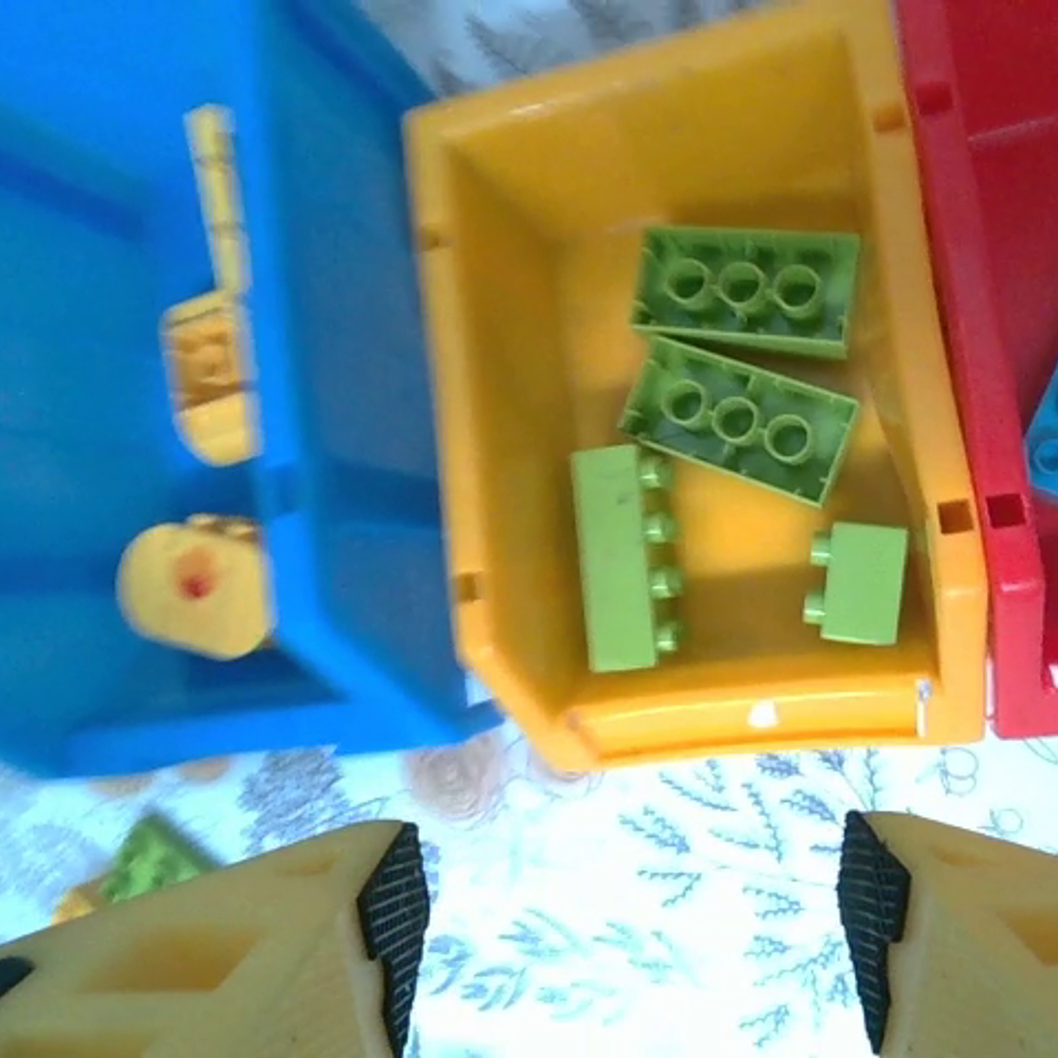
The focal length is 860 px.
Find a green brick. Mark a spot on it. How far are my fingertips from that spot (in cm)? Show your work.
Where the fingertips would meet: at (632, 856), depth ≈ 9.3 cm
Green brick: at (631, 583), depth ≈ 24.3 cm
Forward = object depth - fingertip depth = 24.3 - 9.3 = 15.0 cm
Right of the fingertips ≈ 0.2 cm
Down from the fingertips ≈ -2.0 cm
Straight-line distance = √(forward² + right² + down²) = √(15.0² + 0.2² + (-2.0)²) = 15.1 cm
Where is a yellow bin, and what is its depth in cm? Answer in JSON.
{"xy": [763, 120], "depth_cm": 22.4}
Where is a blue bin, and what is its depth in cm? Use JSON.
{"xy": [54, 199], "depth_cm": 29.9}
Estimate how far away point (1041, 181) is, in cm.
24.5
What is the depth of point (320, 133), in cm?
21.7
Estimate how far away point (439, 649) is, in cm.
23.3
